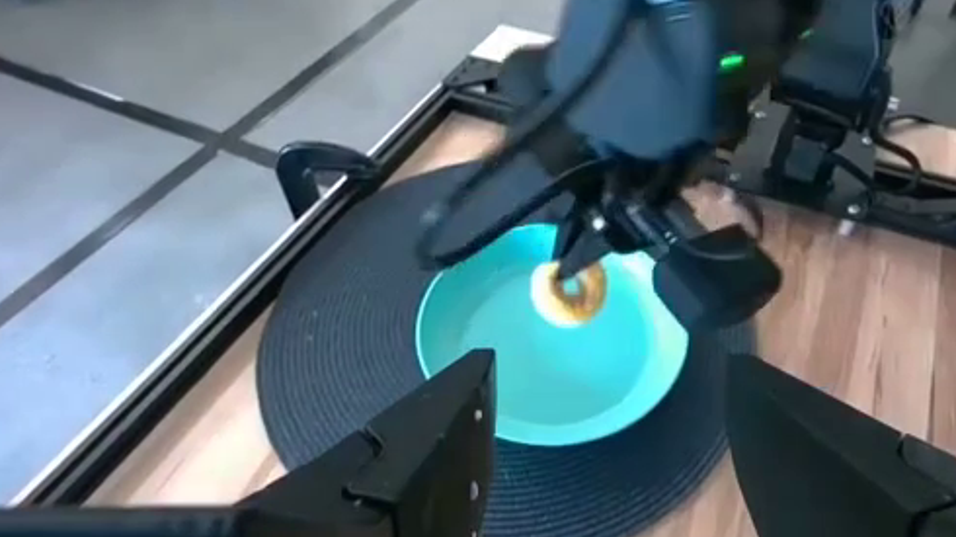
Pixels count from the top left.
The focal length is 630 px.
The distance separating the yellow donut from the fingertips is 11.7 inches.
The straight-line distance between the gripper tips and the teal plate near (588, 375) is 14.4 inches.
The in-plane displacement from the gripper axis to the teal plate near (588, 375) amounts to 0.2 inches right and 6.9 inches down.
